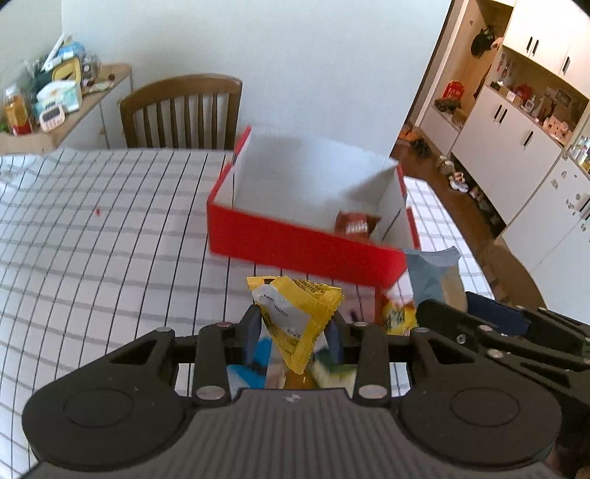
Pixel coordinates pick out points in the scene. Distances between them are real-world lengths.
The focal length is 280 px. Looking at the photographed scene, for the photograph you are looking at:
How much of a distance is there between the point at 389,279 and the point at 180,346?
1.124 feet

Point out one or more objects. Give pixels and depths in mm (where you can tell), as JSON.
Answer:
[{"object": "table", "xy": [92, 238], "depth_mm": 362}, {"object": "cluttered side shelf", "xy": [55, 102]}, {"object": "wooden chair", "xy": [187, 85], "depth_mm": 781}, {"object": "yellow snack packet", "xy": [295, 313], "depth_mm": 130}, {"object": "red box", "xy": [295, 247], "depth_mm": 346}]

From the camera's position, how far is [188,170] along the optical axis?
498mm

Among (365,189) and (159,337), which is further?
(365,189)

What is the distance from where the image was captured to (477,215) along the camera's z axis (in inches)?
78.11

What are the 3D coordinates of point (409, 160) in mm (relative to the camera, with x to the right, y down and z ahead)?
(1074, -775, 2285)

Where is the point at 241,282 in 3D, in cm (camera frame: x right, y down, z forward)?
(-6.9, 5.1, 37.4)

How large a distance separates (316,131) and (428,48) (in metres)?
0.683

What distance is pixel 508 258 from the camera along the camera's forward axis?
0.503 meters

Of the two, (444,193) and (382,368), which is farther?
(444,193)

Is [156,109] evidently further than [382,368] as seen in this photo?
Yes

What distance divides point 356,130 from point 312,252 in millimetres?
1076

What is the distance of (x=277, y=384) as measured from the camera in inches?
11.30

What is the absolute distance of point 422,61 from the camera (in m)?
0.923

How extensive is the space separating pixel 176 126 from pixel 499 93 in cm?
235.2

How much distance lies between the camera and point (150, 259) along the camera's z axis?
0.365 m

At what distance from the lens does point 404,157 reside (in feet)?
7.571

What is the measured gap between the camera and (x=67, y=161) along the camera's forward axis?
45.7cm
